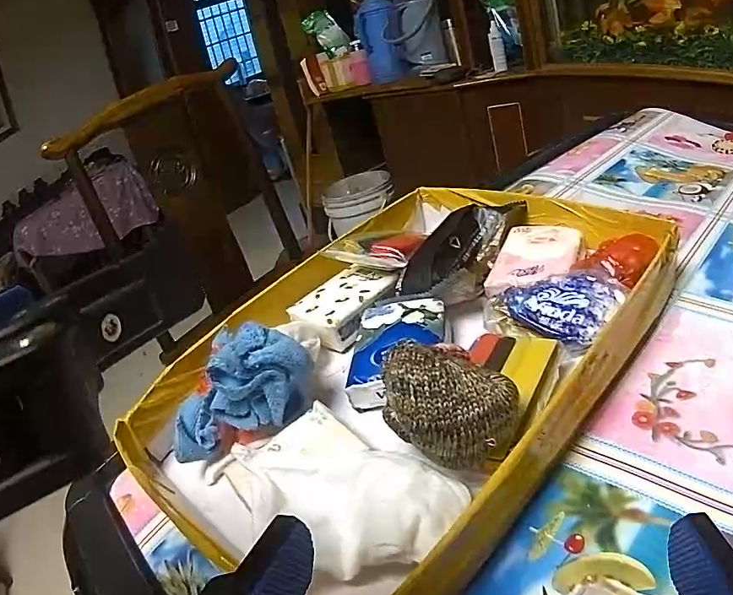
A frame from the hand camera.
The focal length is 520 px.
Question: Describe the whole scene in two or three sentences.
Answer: A shallow yellow-edged box full of small household items, including soft packs, a blue cloth and a knitted item, sits on a table with a colourful printed cover. Behind it are a carved wooden chair, white buckets on the floor and a wooden counter with bottles and containers. A fish tank is partly visible at the top right.

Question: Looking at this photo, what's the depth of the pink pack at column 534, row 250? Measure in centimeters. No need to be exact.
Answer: around 34 cm

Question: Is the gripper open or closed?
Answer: The gripper is open.

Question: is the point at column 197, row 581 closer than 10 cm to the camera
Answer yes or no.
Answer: no

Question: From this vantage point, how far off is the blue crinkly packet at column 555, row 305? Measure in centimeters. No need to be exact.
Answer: around 27 cm

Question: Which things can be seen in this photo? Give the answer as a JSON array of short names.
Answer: ["yellow-edged box", "blue cloth", "brown knitted item", "white cloth or bag", "blue and white pack", "white patterned pack", "pink pack", "blue shiny packet", "black item in clear plastic", "red item in plastic", "yellow box", "printed table cover", "wooden chair", "white buckets", "wooden counter", "blue flask", "fish tank"]

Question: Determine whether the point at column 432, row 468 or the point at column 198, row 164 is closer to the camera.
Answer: the point at column 432, row 468

